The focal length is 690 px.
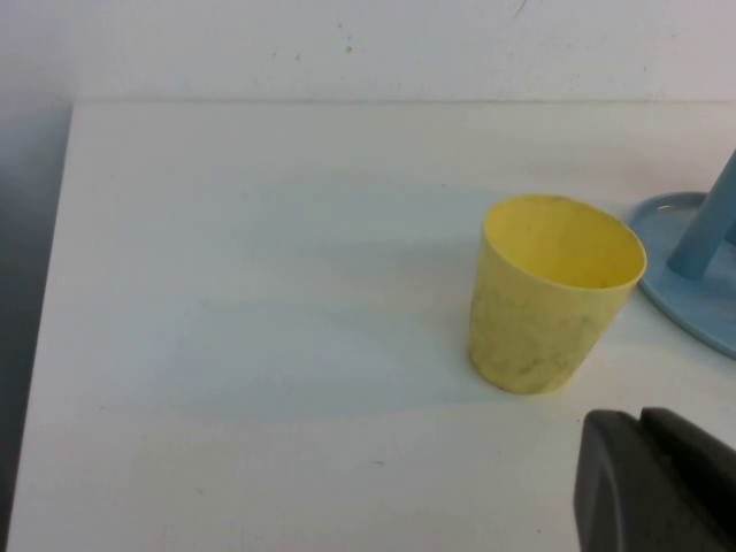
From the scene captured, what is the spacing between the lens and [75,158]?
514mm

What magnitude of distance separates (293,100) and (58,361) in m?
0.343

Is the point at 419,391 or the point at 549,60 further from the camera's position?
the point at 549,60

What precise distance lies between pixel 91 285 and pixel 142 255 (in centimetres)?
3.8

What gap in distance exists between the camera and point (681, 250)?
1.536 feet

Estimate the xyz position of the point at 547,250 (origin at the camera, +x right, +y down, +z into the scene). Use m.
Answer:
(0.100, -0.019, 0.378)

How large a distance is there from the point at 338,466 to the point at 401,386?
0.061 metres

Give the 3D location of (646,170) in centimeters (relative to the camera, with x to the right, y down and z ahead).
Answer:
(23.7, -9.6, 58.7)

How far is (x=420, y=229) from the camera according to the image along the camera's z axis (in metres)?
0.487

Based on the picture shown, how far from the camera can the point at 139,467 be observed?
318 millimetres

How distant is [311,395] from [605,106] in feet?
1.549

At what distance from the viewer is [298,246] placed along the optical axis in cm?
45.7

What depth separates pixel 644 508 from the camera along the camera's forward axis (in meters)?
0.079

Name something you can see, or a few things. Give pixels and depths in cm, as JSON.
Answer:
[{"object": "yellow cup", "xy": [552, 293], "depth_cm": 31.5}]

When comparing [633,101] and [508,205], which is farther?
[633,101]

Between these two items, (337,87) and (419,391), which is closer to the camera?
(419,391)

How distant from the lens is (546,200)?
36.4cm

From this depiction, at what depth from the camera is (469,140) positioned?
23.48 inches
